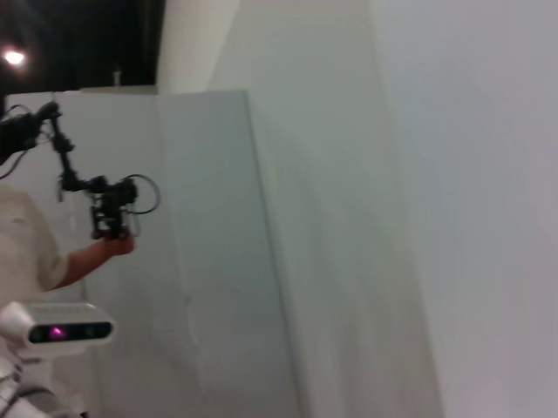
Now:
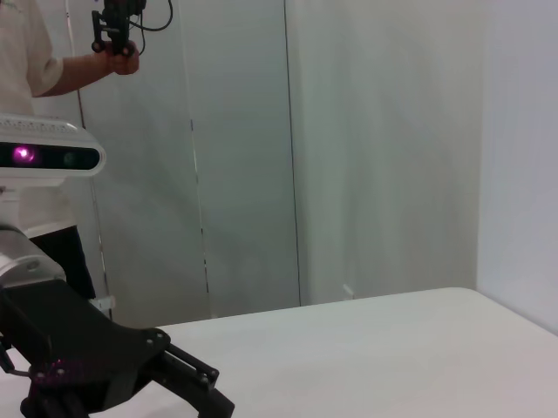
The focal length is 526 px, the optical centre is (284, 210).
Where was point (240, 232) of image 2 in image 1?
[240, 400]
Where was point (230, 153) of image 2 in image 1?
[225, 321]
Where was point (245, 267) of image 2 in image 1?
out of view
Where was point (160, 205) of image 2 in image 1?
[160, 381]
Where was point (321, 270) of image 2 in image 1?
out of view
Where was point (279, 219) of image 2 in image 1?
[277, 381]
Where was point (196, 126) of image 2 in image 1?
[191, 299]
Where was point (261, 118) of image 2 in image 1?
[251, 285]
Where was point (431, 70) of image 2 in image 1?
[387, 241]
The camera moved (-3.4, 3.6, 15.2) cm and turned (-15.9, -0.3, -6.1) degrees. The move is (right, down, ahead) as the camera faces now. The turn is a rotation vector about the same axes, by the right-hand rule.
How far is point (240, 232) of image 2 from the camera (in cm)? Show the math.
Same point in image 1: (240, 400)
Lens distortion: small
Corrected for the turn = (240, 400) rotated by (15.9, 0.3, 6.1) degrees = (234, 241)
Shift in y = 241 - 232 = 9 px, too small to triangulate
Depth ≈ 197.7 cm
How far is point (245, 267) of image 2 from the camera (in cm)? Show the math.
Same point in image 1: out of view, so can't triangulate
Depth ≈ 200.9 cm
